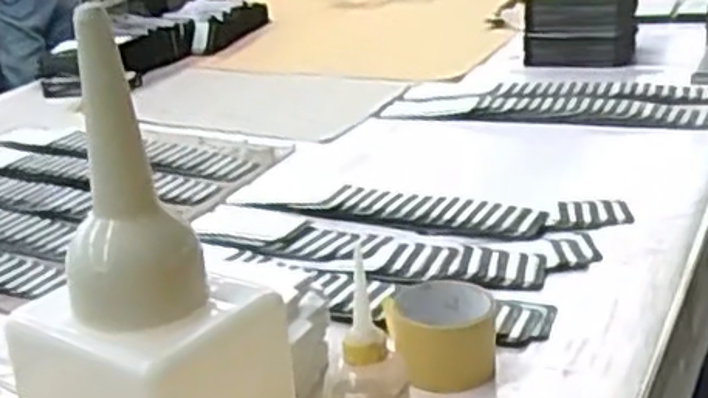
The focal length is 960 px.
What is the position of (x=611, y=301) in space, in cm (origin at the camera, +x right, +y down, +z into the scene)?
(24.3, 9.8, 93.2)

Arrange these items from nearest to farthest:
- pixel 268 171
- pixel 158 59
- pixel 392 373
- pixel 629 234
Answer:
1. pixel 392 373
2. pixel 629 234
3. pixel 268 171
4. pixel 158 59

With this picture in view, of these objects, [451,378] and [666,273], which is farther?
[666,273]

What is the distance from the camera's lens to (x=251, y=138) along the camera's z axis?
151.3 cm

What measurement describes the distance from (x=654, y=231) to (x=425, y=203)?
0.871ft

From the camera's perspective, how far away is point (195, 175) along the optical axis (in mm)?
1348

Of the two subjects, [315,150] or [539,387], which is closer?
[539,387]

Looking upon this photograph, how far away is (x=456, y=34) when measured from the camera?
2.150m

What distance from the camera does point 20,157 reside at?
4.824 ft

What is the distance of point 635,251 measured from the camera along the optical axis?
40.69 inches

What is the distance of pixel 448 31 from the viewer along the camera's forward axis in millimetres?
2180

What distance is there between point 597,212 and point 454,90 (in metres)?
0.610

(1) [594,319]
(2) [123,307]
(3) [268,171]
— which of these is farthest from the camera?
(3) [268,171]

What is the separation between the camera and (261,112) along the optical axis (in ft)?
5.381

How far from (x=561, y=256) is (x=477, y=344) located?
0.777 ft

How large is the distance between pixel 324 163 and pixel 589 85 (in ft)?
1.528

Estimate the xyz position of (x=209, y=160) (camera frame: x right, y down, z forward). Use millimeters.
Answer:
(-213, -57, 1412)

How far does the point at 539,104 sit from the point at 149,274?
104.3cm

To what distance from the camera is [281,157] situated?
1427mm

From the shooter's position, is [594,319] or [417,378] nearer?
[417,378]

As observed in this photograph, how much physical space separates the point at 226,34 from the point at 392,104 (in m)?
0.714

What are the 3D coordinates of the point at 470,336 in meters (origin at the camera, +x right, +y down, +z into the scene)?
(0.099, 0.118, 0.826)

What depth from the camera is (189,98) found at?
5.664ft
